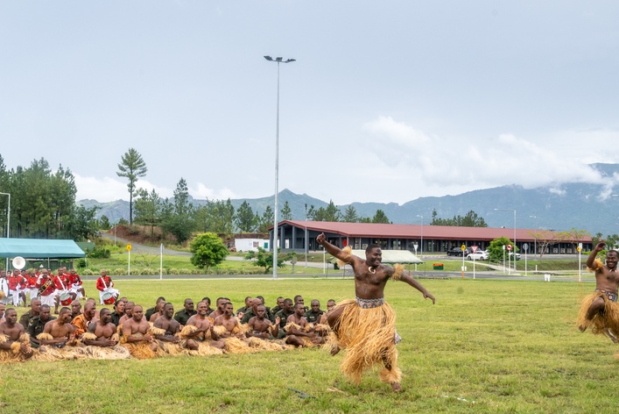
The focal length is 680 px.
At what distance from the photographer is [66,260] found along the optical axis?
5912cm

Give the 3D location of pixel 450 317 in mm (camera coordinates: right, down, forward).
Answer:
(4072, 3216, 20154)

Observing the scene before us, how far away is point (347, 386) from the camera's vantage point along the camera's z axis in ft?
31.5

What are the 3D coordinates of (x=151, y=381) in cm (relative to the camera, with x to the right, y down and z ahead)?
(-230, 253, 982)

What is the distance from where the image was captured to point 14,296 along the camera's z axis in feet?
76.0

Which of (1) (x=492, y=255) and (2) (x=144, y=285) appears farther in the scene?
(1) (x=492, y=255)

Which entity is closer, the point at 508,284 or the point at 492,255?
the point at 508,284

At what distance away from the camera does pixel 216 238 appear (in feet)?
204

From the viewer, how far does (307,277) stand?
4989cm

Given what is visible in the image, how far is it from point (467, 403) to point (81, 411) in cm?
473

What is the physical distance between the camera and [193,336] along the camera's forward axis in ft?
42.8

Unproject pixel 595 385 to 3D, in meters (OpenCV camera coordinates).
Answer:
(4.07, 2.54, 10.05)

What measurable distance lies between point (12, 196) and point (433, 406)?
7579cm

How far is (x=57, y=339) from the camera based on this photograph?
12.2 metres

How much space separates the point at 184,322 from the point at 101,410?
6.04 meters

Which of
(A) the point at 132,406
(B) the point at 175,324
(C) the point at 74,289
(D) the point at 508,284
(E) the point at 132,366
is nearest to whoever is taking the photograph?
(A) the point at 132,406

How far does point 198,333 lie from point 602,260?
7.86 metres

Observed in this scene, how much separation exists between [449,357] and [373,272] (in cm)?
393

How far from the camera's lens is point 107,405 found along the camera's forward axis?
8235 millimetres

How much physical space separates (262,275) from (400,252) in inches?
452

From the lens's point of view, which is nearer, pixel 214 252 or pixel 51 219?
pixel 214 252

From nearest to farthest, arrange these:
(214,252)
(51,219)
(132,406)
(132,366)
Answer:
(132,406) < (132,366) < (214,252) < (51,219)

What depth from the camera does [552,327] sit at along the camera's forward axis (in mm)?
17756
